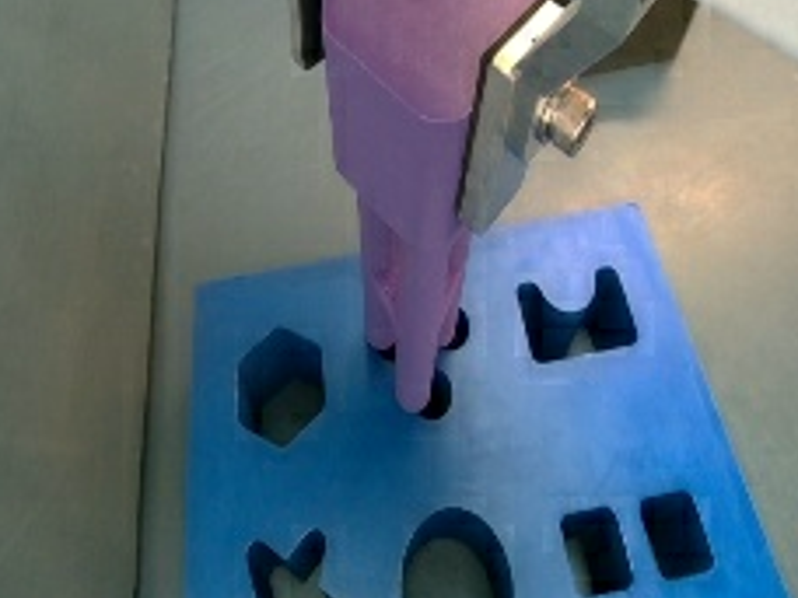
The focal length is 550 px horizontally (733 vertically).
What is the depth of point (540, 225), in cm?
28.1
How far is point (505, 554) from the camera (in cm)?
21.8
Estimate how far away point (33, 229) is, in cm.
28.4
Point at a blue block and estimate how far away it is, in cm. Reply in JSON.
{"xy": [614, 459], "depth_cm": 23.0}
